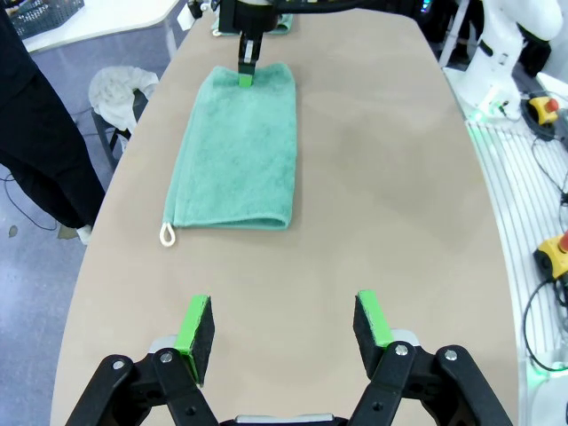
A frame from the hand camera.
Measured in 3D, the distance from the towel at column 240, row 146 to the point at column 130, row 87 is 107 cm.
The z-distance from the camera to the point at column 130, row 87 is 123 cm.
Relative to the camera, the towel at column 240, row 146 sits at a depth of 48 cm.
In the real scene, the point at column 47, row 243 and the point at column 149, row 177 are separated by 138 cm, point to point.
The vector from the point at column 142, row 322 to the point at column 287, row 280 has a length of 18 cm.
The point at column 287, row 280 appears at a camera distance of 38 cm.
